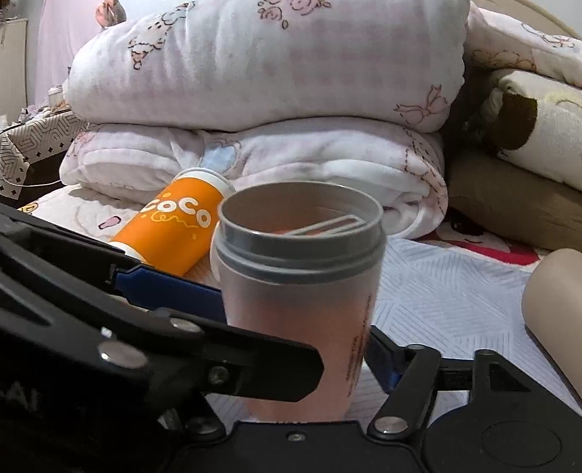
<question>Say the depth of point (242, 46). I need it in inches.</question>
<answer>12.4 in</answer>
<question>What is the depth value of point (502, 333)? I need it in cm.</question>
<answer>20.2 cm</answer>
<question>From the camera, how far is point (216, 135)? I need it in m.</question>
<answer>0.425 m</answer>
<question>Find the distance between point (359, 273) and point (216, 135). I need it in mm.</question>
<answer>390 mm</answer>
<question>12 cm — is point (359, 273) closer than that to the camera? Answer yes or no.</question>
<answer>yes</answer>
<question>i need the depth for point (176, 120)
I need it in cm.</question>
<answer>41.4 cm</answer>
